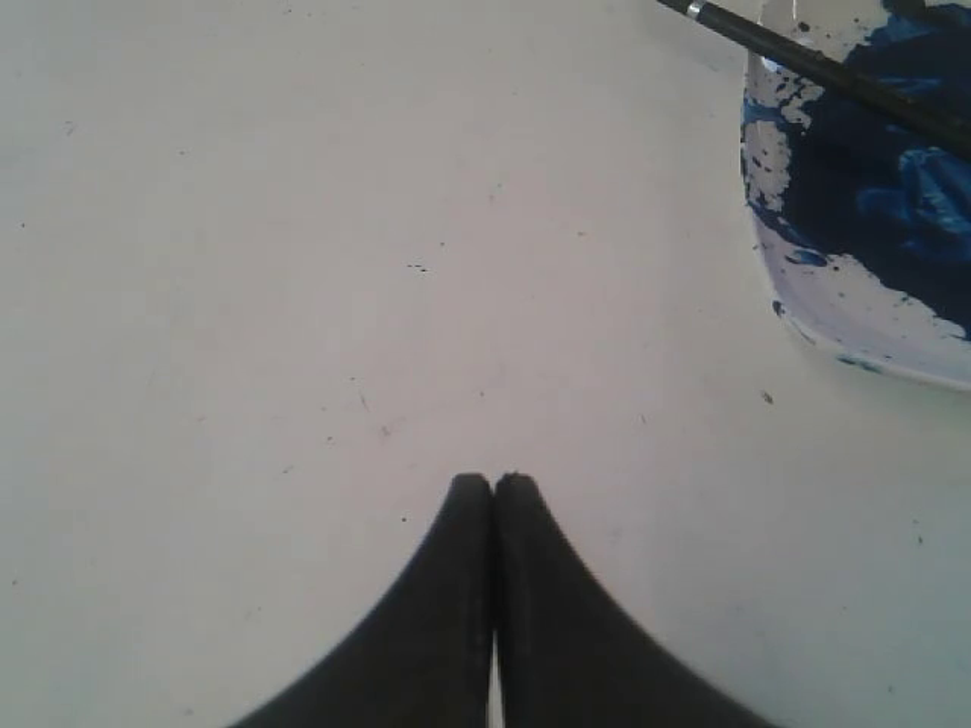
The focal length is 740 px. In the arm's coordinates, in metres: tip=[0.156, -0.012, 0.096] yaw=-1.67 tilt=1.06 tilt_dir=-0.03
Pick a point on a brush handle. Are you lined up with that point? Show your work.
Brush handle: pixel (945, 129)
Where the gripper would land if it went straight down: (542, 703)
Error right in the picture ≈ 0.165 m
Error up in the picture ≈ 0.190 m
Picture right, in the arm's axes = (cos(yaw), sin(yaw)) = (cos(-1.67), sin(-1.67)) = (-0.099, -0.995)
Picture up, in the arm's axes = (-sin(yaw), cos(yaw)) = (0.995, -0.099)
Move = error right * picture right + error up * picture up = 0.165 * (-0.099, -0.995) + 0.190 * (0.995, -0.099) = (0.173, -0.183) m
New position = tip + move = (0.156, -0.012) + (0.173, -0.183) = (0.329, -0.195) m
Distance to move = sqrt(0.173^2 + (-0.183)^2) = 0.252 m
Lined up (within 0.02 m)? 0.252 >= 0.02, so no
